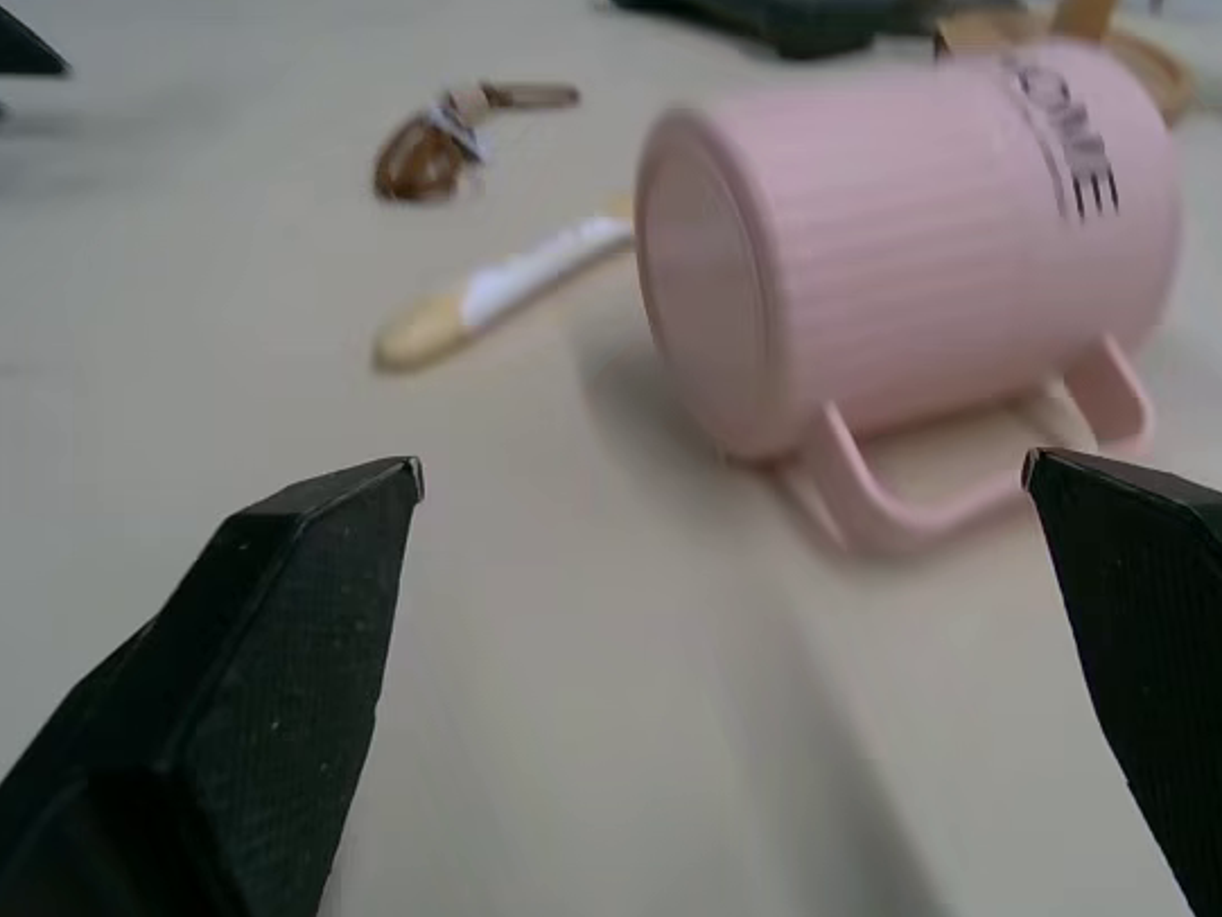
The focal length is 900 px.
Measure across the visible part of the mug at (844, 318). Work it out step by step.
Real span ≈ 11.8 cm
Edges: (660, 351), (1176, 260)
Apparent span = √((1176 - 660)² + (351 - 260)²) = 524 px
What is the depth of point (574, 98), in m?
0.433
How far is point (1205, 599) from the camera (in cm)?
7.0
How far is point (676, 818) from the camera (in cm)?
13.5
